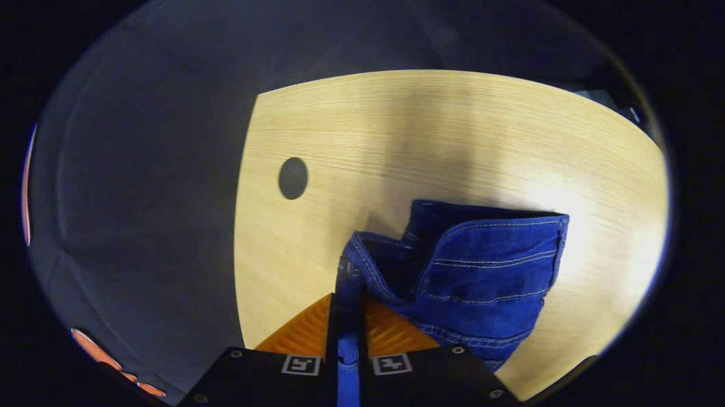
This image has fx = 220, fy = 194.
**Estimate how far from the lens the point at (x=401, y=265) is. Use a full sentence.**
The image puts the point at (x=401, y=265) at a depth of 165 mm.

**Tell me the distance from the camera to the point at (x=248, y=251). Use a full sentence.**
Seen from the camera, the point at (x=248, y=251) lies at a depth of 316 mm.

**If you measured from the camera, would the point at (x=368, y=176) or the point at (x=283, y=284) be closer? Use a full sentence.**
Weighing the point at (x=368, y=176) against the point at (x=283, y=284) for camera distance, the nearer is the point at (x=368, y=176).

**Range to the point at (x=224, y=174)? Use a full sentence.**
From the lens, the point at (x=224, y=174) is about 294 mm away.

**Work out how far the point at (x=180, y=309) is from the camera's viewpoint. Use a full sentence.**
From where the picture was taken, the point at (x=180, y=309) is about 221 mm away.

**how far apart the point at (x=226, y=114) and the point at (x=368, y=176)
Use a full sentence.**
The vector from the point at (x=226, y=114) to the point at (x=368, y=176) has a length of 255 mm.

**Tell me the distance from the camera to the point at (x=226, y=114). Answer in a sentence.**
The distance between the camera and the point at (x=226, y=114) comes out to 260 mm.

